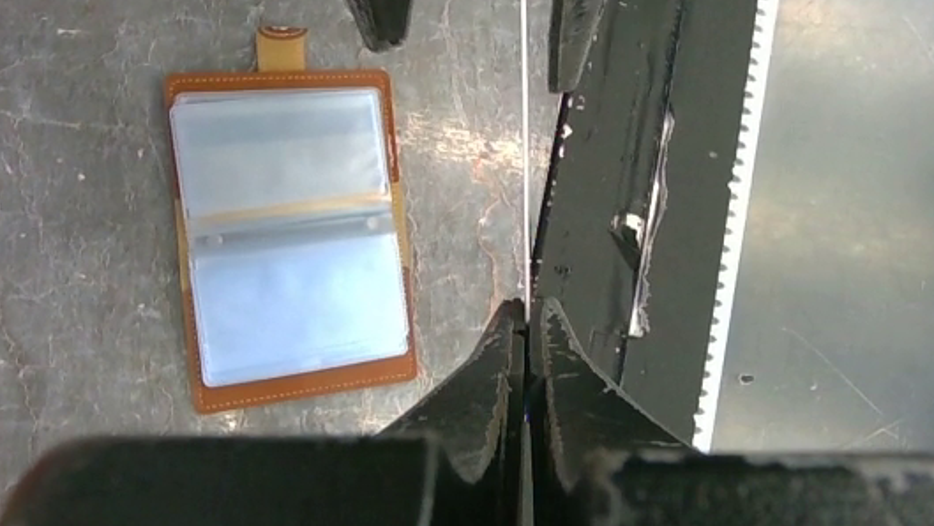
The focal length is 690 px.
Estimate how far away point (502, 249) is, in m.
0.37
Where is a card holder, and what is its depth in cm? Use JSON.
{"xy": [292, 242], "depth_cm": 33.0}
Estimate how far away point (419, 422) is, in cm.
8.0
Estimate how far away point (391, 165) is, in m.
0.35
